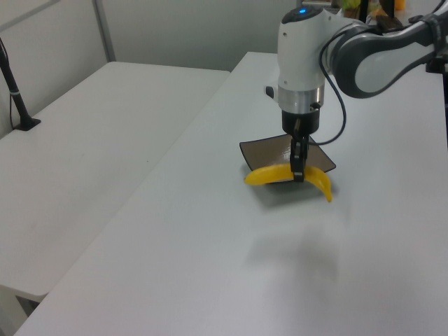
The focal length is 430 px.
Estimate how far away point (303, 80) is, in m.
0.770
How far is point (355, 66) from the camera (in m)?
0.675
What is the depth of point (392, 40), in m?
0.672
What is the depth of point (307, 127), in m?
0.833
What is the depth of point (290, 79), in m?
0.778
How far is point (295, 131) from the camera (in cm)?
84.1
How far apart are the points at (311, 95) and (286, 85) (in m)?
0.050
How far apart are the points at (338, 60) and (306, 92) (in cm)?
9.6
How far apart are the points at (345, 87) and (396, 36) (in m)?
0.109
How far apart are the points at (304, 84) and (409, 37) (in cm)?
18.7
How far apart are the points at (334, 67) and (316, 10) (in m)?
0.101
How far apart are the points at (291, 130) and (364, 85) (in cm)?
19.1
